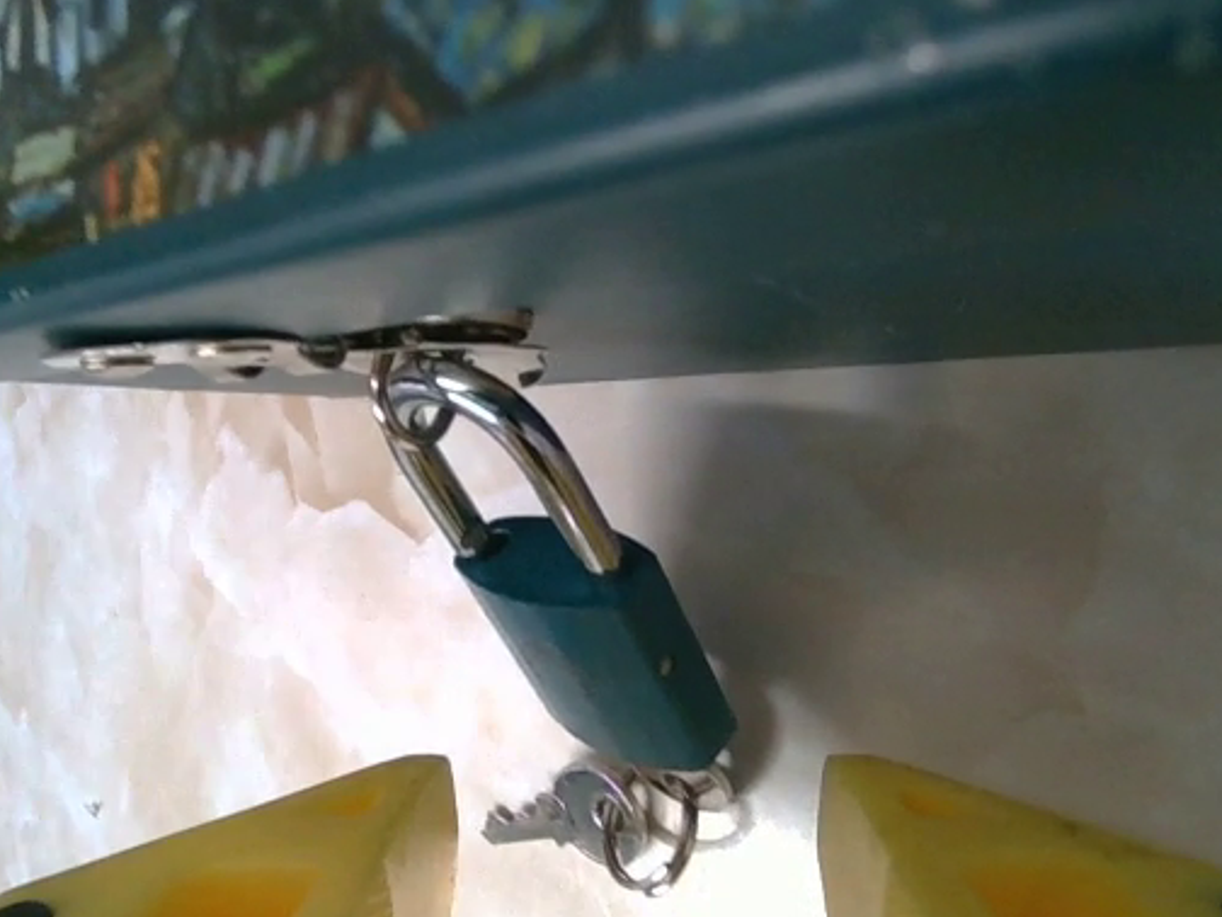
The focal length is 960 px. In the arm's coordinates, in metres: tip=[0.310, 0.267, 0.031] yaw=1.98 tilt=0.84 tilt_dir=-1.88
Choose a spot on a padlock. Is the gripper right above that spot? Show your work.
Padlock: pixel (580, 602)
Spot straight below the gripper: (690, 783)
Offset right in the picture ≈ 0.000 m
Offset up in the picture ≈ 0.020 m
Picture right, in the arm's axes = (cos(yaw), sin(yaw)) = (cos(1.98), sin(1.98)) = (-0.398, 0.917)
Picture up, in the arm's axes = (-sin(yaw), cos(yaw)) = (-0.917, -0.398)
Move = offset right × picture right + offset up × picture up = 0.000 × (-0.398, 0.917) + 0.020 × (-0.917, -0.398) = (-0.018, -0.008) m
Target = tip + move = (0.310, 0.267) + (-0.018, -0.008) = (0.292, 0.259) m
Length of the move = √((-0.018)² + (-0.008)²) = 0.01970 m
Lined up (within 0.02 m)? 0.01970 < 0.02, so yes
